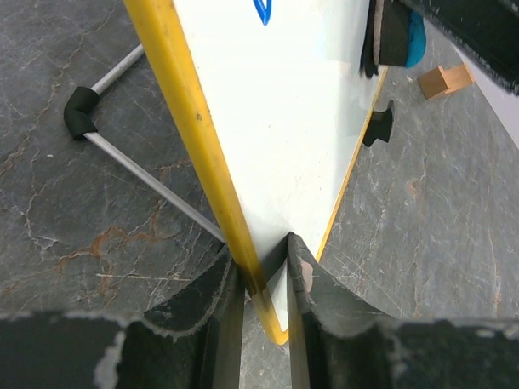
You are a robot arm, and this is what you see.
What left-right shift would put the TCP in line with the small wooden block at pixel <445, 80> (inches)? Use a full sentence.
To be in line with the small wooden block at pixel <445, 80>, the fingertips should slide 7.3 inches right.
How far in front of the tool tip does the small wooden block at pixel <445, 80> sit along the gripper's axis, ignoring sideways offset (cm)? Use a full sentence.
The small wooden block at pixel <445, 80> lies ahead of the gripper tips, along the gripper axis, by 25.0 centimeters.
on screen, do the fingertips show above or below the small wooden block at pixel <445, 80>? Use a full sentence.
The fingertips appear below the small wooden block at pixel <445, 80> in the image.
